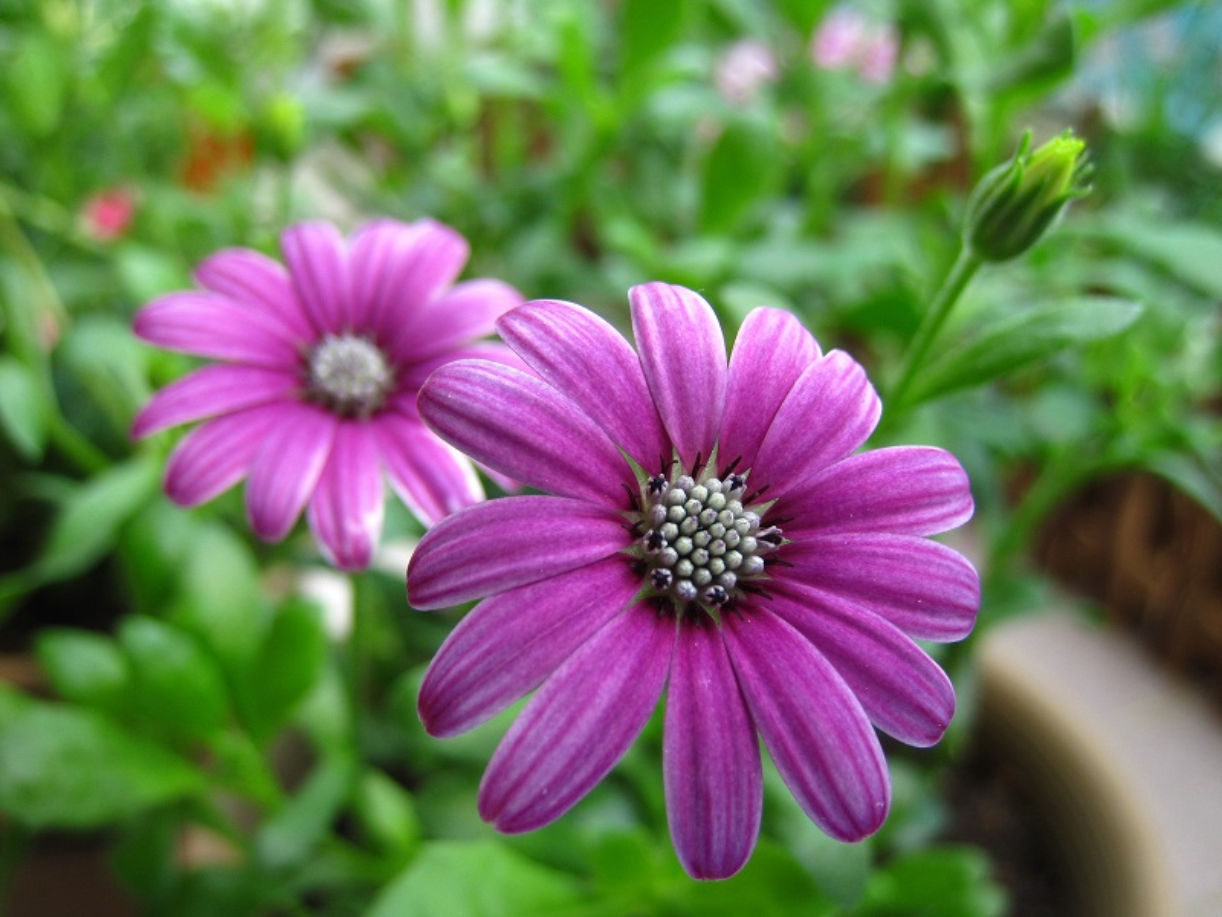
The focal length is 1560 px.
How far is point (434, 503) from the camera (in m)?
0.17
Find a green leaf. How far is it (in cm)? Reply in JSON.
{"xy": [1025, 340], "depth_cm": 18.3}
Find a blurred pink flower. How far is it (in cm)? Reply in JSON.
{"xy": [323, 379], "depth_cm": 19.2}
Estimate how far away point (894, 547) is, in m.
0.15
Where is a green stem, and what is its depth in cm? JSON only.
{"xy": [934, 321], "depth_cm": 18.3}
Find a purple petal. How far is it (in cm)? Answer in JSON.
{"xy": [709, 758], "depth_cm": 14.7}
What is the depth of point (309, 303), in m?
0.19
